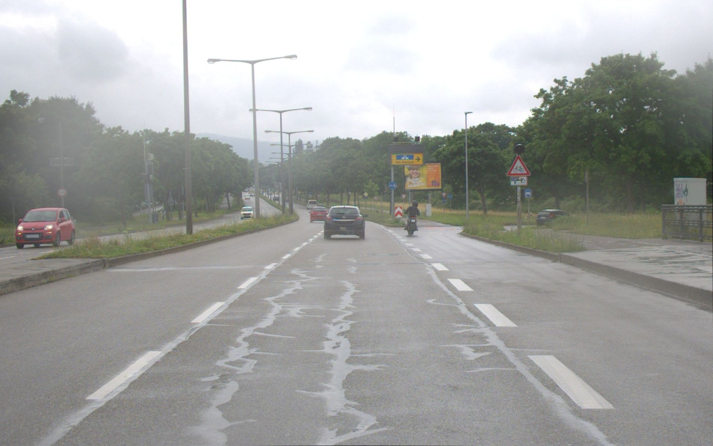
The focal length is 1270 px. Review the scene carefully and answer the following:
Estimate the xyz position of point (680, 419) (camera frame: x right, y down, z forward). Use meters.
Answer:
(2.30, 1.40, 8.96)

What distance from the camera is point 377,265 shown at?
92.1ft

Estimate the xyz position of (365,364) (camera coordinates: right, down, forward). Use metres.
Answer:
(0.11, 1.34, 11.80)

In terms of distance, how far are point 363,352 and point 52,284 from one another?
10.2 metres

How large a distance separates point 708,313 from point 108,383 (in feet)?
31.5

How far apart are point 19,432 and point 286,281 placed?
1450 centimetres

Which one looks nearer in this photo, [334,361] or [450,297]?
[334,361]

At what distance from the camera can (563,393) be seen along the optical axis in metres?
10.2

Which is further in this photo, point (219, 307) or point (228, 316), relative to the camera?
point (219, 307)

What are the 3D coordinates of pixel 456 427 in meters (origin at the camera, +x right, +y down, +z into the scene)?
(0.68, 1.38, 8.44)

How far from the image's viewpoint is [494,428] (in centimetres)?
842

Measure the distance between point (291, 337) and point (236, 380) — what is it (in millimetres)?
3421

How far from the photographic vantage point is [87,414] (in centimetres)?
892

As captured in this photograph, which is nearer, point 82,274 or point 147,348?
point 147,348

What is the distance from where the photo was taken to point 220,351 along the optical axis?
12.5 metres

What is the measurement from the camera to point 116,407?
9118 mm

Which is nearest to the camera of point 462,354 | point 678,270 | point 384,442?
point 384,442

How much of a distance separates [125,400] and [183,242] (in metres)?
28.7

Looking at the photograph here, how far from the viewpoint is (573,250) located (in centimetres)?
3331

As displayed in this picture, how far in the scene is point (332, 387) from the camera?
1032cm

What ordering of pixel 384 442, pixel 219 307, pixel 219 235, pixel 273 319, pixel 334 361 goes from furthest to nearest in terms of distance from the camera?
pixel 219 235
pixel 219 307
pixel 273 319
pixel 334 361
pixel 384 442

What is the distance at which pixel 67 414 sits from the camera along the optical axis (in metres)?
8.93

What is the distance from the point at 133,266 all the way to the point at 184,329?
12.9 meters
